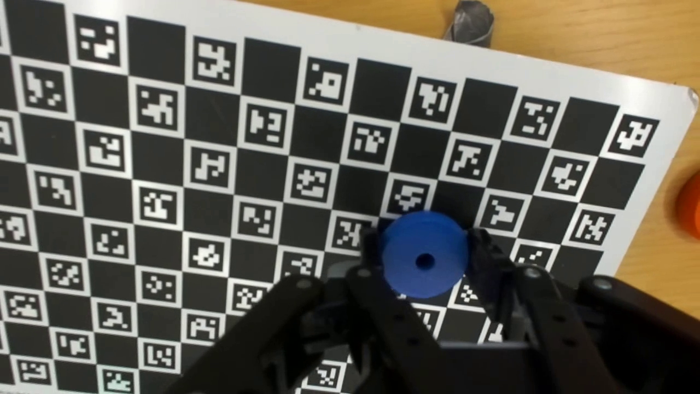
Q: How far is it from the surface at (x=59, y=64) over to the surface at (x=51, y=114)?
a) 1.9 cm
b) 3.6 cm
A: a) 1.9 cm
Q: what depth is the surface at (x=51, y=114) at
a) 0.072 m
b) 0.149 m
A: b) 0.149 m
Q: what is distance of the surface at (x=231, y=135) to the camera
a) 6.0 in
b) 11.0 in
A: a) 6.0 in
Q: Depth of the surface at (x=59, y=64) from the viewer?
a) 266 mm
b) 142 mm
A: b) 142 mm
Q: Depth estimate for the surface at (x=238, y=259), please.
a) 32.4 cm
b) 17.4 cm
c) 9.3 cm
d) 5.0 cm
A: b) 17.4 cm
